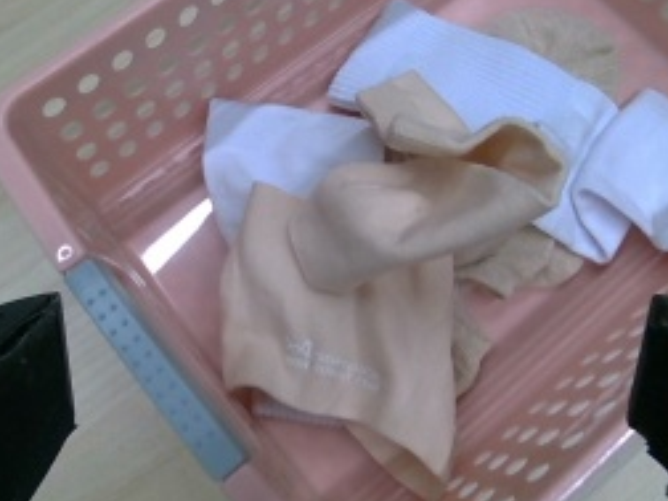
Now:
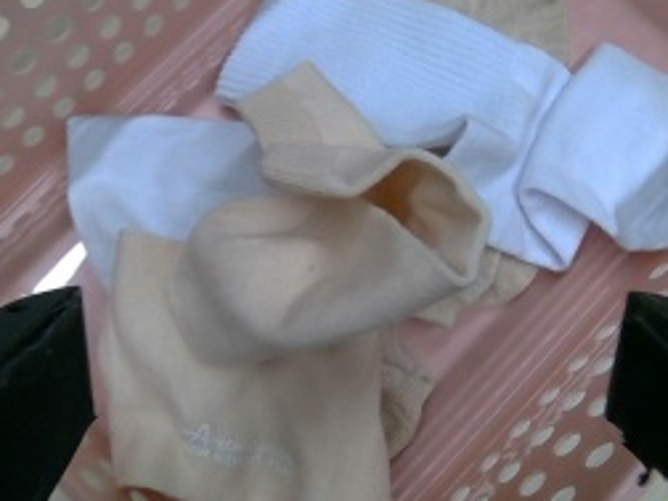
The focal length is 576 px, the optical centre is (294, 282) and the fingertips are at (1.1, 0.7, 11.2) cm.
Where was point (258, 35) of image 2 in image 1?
[366, 53]
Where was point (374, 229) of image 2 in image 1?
[474, 177]
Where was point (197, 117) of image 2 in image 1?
[313, 110]
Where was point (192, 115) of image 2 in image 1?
[308, 108]
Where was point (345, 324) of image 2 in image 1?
[454, 239]
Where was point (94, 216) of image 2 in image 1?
[224, 176]
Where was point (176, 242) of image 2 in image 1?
[296, 197]
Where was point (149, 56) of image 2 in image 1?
[276, 62]
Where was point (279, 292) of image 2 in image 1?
[394, 222]
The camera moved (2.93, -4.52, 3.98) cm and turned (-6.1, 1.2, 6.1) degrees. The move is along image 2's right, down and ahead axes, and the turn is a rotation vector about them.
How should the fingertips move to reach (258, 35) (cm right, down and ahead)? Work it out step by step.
Match in image 1: (366, 53)
Lens distortion: small
Without the rotation = (366, 53) rotated by (6.1, -1.2, -6.1) degrees = (328, -27)
Parallax in x = 328 − 258 = 70 px
Pixels from centre = 328 − 294 = 34 px
Depth = (focal length × move right − pixels from centre × move ahead) / parallax = (576 × 2.93 − 34 × 3.98) / 70 = (1687.68 − 135.32) / 70 = 1552.36 / 70 = 22.2 cm
Right of the camera = (x − centre x) × depth / focal length = (258 − 294) × 22.2 / 576 = -1.4 cm
Down from the camera = (y − centre y) × depth / focal length = (35 − 282) × 22.2 / 576 = -9.5 cm
From the fingertips = (right, down, depth) − fingertips = (-1.4, -9.5, 22.2) − (1.1, 0.7, 11.2) = (-2.5, -10.2, 11.0) cm
Between the fingers? no
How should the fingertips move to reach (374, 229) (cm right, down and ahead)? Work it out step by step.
Match in image 1: (474, 177)
Lens distortion: small
Without the rotation = (474, 177) rotated by (6.1, -1.2, -6.1) degrees = (450, 95)
Parallax in y = 95 − 229 = -134 px
Pixels from centre = 95 − 282 = -187 px
Depth = (focal length × move down − pixels from centre × move ahead) / parallax = (576 × (-4.52) − (-187) × 3.98) / (-134) = (-2603.52 − (-744.26)) / (-134) = -1859.26 / (-134) = 13.9 cm
Right of the camera = (x − centre x) × depth / focal length = (374 − 294) × 13.9 / 576 = 1.9 cm
Down from the camera = (y − centre y) × depth / focal length = (229 − 282) × 13.9 / 576 = -1.3 cm
From the fingertips = (right, down, depth) − fingertips = (1.9, -1.3, 13.9) − (1.1, 0.7, 11.2) = (0.8, -2.0, 2.7) cm
Between the fingers? no
